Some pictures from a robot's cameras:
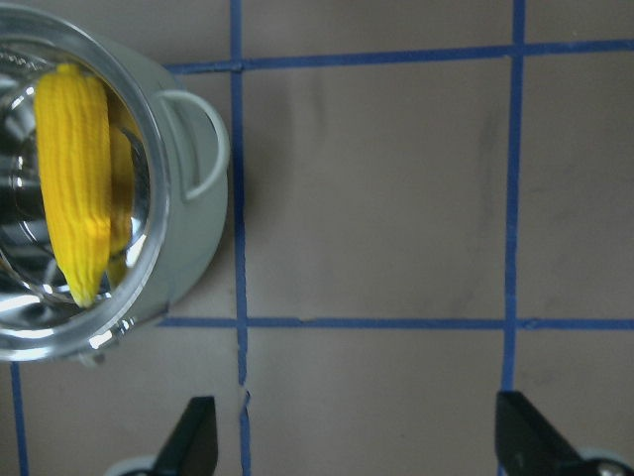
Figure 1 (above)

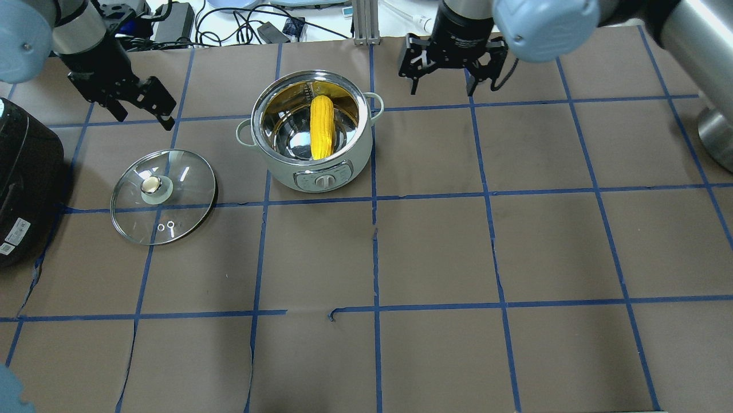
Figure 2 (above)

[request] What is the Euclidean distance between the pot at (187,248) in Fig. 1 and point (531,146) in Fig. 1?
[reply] 294 millimeters.
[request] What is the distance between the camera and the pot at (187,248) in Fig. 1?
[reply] 333 millimeters.
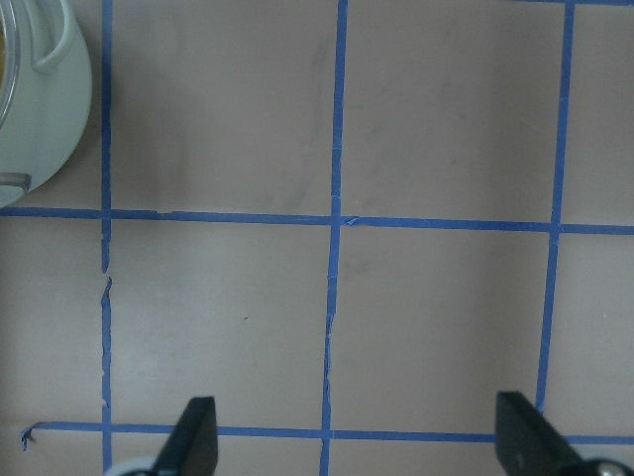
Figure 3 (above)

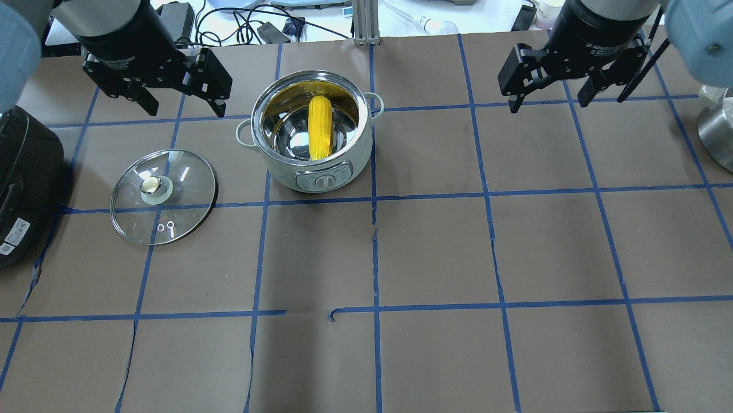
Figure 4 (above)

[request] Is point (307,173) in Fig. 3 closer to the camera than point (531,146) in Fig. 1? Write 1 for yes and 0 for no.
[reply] 0
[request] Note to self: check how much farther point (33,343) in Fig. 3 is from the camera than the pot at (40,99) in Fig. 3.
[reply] 130 millimeters.
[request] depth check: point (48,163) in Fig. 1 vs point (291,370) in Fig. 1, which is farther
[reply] Point (291,370) in Fig. 1.
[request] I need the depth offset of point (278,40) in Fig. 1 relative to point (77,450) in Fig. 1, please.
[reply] -68 millimeters.
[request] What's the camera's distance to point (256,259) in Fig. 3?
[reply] 495 millimeters.
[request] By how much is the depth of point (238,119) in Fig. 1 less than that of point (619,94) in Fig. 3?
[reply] 67 millimeters.
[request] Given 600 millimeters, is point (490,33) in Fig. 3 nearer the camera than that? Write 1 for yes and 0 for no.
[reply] 1
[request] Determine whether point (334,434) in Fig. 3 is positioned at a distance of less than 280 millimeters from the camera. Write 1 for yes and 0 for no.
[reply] 0
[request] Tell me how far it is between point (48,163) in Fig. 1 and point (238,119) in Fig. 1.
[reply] 157 millimeters.
